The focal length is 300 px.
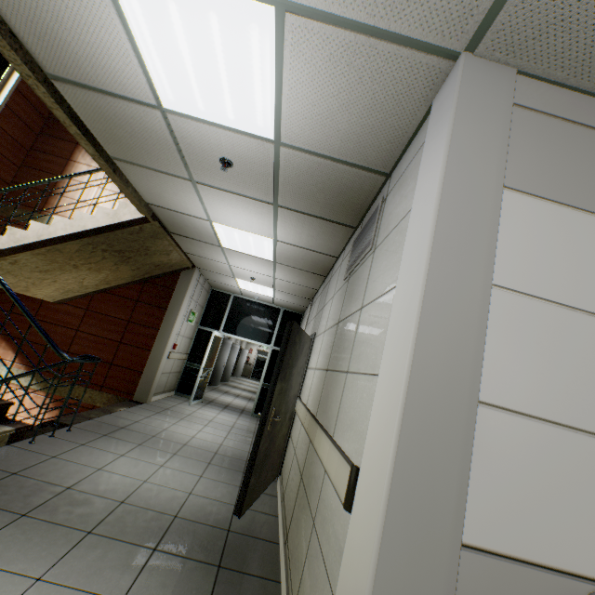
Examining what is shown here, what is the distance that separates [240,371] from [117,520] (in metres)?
19.7

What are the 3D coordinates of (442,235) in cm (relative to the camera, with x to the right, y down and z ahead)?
(63, -27, 129)

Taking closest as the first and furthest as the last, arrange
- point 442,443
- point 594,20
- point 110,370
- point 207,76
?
point 442,443 < point 594,20 < point 207,76 < point 110,370

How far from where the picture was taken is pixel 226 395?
436 inches

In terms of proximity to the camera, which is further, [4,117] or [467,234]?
[4,117]

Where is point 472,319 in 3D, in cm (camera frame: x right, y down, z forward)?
(72, 9, 122)

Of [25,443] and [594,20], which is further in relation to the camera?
[25,443]

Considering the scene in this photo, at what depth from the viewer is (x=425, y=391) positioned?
1139 millimetres

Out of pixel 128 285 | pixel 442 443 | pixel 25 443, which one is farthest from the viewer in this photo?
pixel 128 285

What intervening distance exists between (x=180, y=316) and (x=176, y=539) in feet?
17.5

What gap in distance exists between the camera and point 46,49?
2.22m

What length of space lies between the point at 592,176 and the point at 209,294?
8.78 metres

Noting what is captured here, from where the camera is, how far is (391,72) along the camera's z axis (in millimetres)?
1716

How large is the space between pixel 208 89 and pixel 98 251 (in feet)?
14.0

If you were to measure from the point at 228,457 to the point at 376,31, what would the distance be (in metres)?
5.15

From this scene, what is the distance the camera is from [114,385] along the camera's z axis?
660 centimetres

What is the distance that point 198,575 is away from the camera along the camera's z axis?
2.10m

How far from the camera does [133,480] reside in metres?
3.15

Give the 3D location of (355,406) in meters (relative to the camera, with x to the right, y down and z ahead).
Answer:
(0.34, 0.64, 1.74)

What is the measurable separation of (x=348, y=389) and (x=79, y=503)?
2520 millimetres

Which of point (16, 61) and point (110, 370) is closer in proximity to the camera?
point (16, 61)

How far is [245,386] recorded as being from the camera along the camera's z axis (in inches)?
656

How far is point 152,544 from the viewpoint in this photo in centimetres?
228
